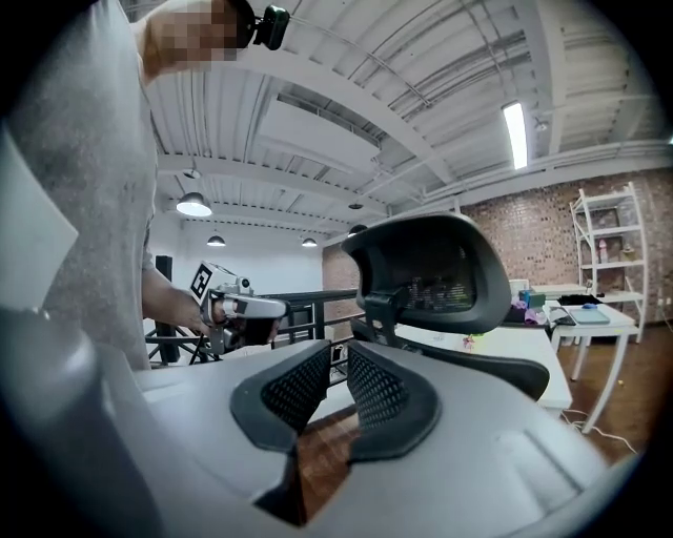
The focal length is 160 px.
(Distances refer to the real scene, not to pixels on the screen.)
distance from the spot at pixel (446, 207) to the spot at pixel (223, 287) is roughly 3.8 meters
Of the spot at pixel (306, 141) and the spot at pixel (446, 207), the camera is farther from the spot at pixel (446, 207).
The depth of the spot at pixel (349, 198) is 3.4 meters.
From the camera's viewpoint, the closer of the spot at pixel (223, 287) and the spot at pixel (269, 142) is the spot at pixel (223, 287).
As the crow flies, the spot at pixel (322, 232) to the spot at pixel (349, 198) is 2.9 meters.
The range from the camera to the spot at pixel (322, 232) is 6.1 meters.
